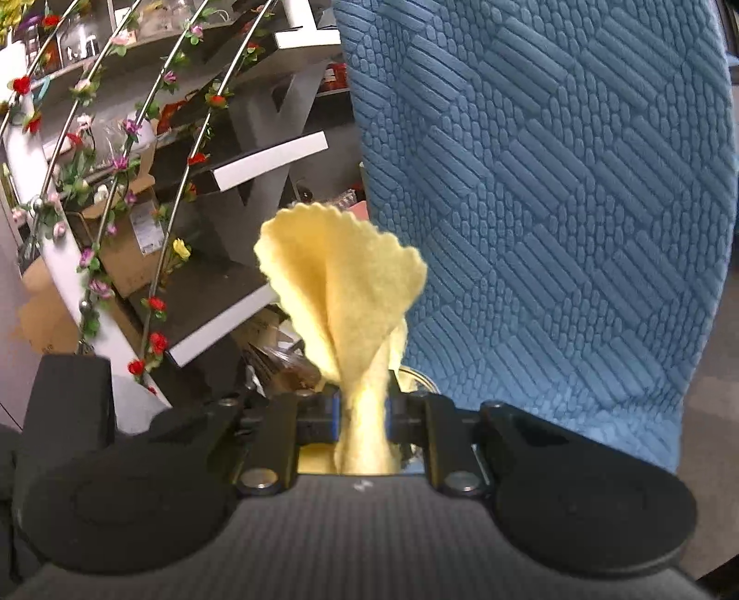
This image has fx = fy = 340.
Can you tell if the bunched yellow cloth near x=342, y=286 is more than 4.8 cm away from the camera? Answer: Yes.
farther from camera: point x=327, y=275 than the blue textured cover near x=554, y=185? Answer: No.
Point x=572, y=138 and point x=566, y=239: which is further from the camera? Reply in plain English. Answer: Point x=566, y=239 lies farther out.
If I'm looking through this camera, how far away is point x=196, y=181 in cm? Reply in plain English. Answer: The camera is 46.3 cm from point x=196, y=181.
For the log: distance between the blue textured cover near x=554, y=185 and point x=398, y=290 in cm? Reply in plain English. Answer: They're about 18.6 cm apart.
Which one is deeper in the image, point x=132, y=241 or point x=398, y=290? Reply in plain English. Answer: Looks like point x=132, y=241.
